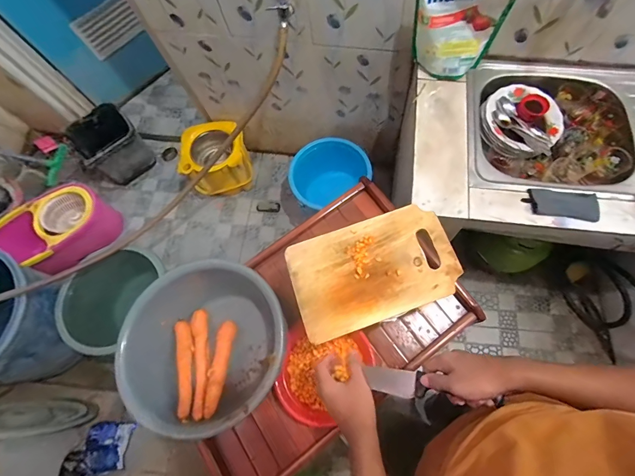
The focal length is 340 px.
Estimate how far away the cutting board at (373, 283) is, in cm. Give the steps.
Endpoints: (295, 298), (451, 245)
Physical span ≈ 29.7 cm
Span in pixels = sqrt((451 - 295)^2 + (298 - 245)^2) = 165 px
Depth = focal length * physical span / span in pixels = 340 * 29.7 / 165 = 61.2 cm
